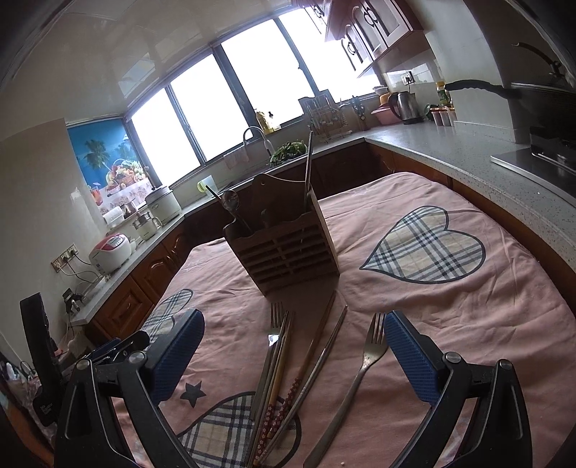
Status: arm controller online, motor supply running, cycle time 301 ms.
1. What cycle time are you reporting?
301 ms
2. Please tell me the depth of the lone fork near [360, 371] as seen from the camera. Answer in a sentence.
The distance between the lens and the lone fork near [360, 371] is 7.6 inches.
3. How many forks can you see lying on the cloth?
Two forks.
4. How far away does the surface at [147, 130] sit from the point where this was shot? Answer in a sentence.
From the lens, the surface at [147, 130] is about 73.9 inches away.
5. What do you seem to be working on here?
I seem to be sorting utensils, probably into the brown holder.
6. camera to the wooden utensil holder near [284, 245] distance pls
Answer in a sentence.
Looking through the camera, the wooden utensil holder near [284, 245] is about 13.0 inches away.
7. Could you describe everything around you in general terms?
I'm in a kitchen, facing a surface covered with a pink cloth that has plaid heart patches. Forks and long thin sticks lie on the cloth in front of a brown holder with a few utensils in it. Behind it are a grey counter with appliances, wooden cabinets and bright windows.
